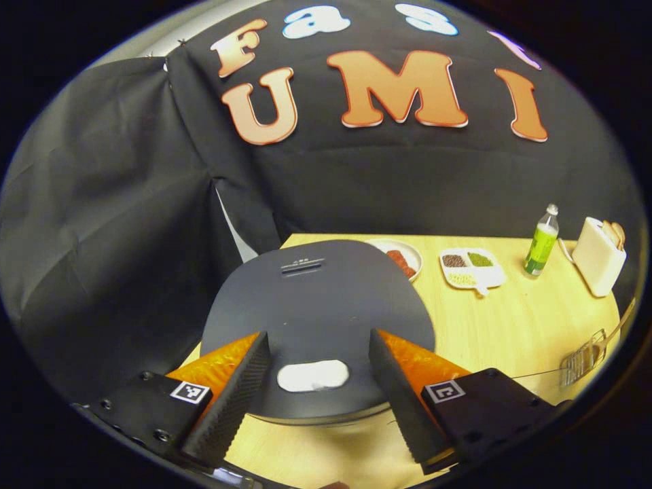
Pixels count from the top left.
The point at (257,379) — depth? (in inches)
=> It's 4.1 inches away.
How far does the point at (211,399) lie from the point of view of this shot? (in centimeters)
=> Maybe 5.8 centimeters.
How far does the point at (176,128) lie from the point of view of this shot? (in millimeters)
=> Around 612 millimeters.
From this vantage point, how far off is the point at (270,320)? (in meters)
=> The camera is 0.188 meters from the point at (270,320).
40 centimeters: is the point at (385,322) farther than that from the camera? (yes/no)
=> No.
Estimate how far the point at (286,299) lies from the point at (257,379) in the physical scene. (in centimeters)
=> Roughly 11.1 centimeters.
